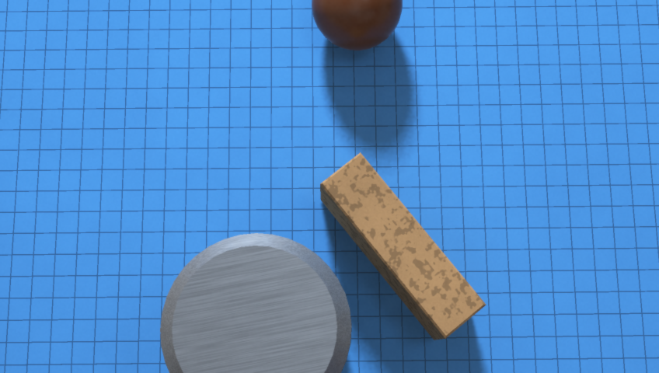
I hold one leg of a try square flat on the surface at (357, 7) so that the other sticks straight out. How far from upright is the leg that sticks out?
26°
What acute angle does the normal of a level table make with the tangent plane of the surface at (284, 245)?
46°
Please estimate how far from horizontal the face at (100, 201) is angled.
0°
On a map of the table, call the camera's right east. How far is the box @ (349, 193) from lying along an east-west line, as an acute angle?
51°
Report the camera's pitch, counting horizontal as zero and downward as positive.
79°
